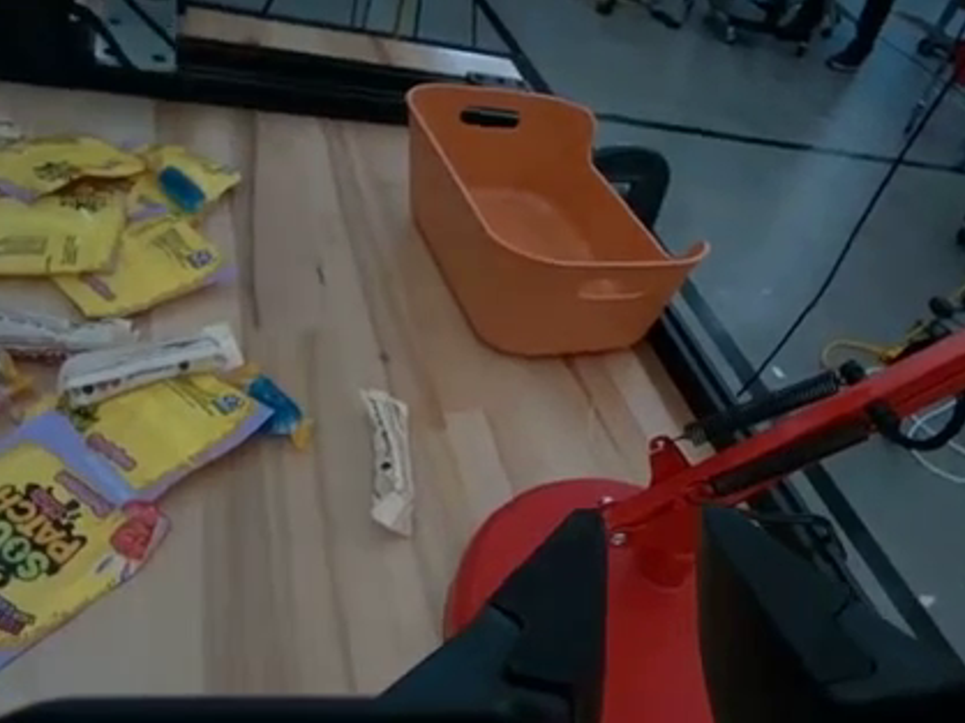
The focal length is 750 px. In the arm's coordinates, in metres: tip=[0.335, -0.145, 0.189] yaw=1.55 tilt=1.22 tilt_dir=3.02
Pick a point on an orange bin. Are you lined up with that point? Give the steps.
Orange bin: at (562, 271)
Where the gripper would land, going straight down: below the picture
Offset right in the picture: about 0.023 m
Offset up in the picture: about 0.273 m
Picture right, in the arm's axes = (cos(yaw), sin(yaw)) = (cos(1.55), sin(1.55)) = (0.021, 1.000)
Picture up, in the arm's axes = (-sin(yaw), cos(yaw)) = (-1.000, 0.021)
Move = offset right * picture right + offset up * picture up = 0.023 * (0.021, 1.000) + 0.273 * (-1.000, 0.021) = (-0.273, 0.029) m
Target = tip + move = (0.335, -0.145) + (-0.273, 0.029) = (0.062, -0.116) m
Distance to move = sqrt((-0.273)^2 + 0.029^2) = 0.275 m
Lined up (within 0.02 m)? 0.275 >= 0.02, so no
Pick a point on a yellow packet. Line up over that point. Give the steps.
Yellow packet: at (171, 264)
Where the gripper would land, going straight down: below the picture
Offset right in the picture: about -0.180 m
Offset up in the picture: about 0.286 m
Picture right, in the arm's axes = (cos(yaw), sin(yaw)) = (cos(1.55), sin(1.55)) = (0.021, 1.000)
Picture up, in the arm's axes = (-sin(yaw), cos(yaw)) = (-1.000, 0.021)
Move = offset right * picture right + offset up * picture up = -0.180 * (0.021, 1.000) + 0.286 * (-1.000, 0.021) = (-0.290, -0.174) m
Target = tip + move = (0.335, -0.145) + (-0.290, -0.174) = (0.045, -0.319) m
Distance to move = sqrt((-0.290)^2 + (-0.174)^2) = 0.338 m
Lined up before moving (within 0.02 m)? 0.338 >= 0.02, so no
